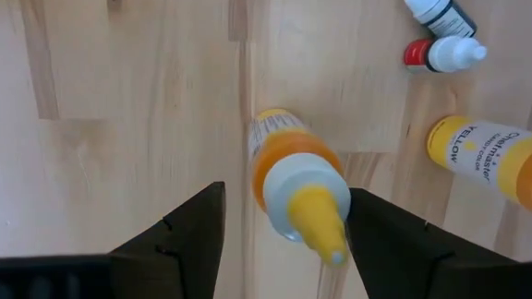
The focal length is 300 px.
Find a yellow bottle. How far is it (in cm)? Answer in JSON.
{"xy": [493, 156], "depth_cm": 14.3}
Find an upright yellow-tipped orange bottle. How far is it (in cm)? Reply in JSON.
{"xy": [295, 184], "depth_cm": 9.0}
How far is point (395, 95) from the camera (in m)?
0.184
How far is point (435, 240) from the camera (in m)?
0.066
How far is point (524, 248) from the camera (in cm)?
22.4
